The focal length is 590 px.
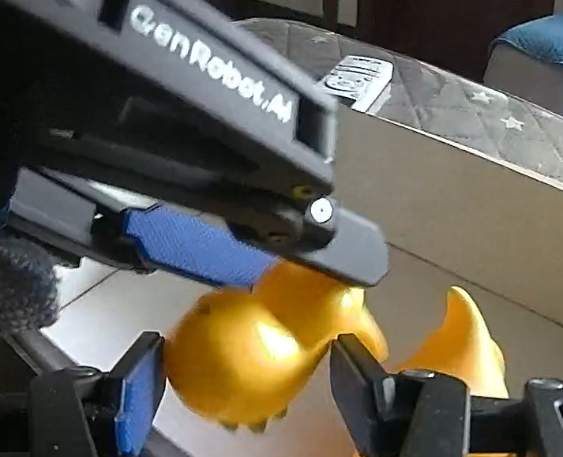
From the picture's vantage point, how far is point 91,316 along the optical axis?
0.253 meters

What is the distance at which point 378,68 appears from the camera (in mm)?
492

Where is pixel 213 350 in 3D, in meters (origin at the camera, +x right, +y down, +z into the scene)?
(-0.014, 0.025, 0.119)

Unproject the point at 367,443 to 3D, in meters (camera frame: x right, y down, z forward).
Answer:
(0.015, 0.038, 0.099)

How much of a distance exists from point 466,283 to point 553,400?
0.199m

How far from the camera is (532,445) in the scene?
7.7cm

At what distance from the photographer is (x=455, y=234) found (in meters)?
0.271

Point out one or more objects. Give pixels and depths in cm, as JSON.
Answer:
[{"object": "box", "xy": [523, 210], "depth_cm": 24.2}]

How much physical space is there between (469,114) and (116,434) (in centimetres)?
42.5

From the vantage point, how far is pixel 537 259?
0.808ft

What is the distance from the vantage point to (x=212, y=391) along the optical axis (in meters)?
0.118

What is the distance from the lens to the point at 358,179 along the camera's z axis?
0.295 meters

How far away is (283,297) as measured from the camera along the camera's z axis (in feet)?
0.442
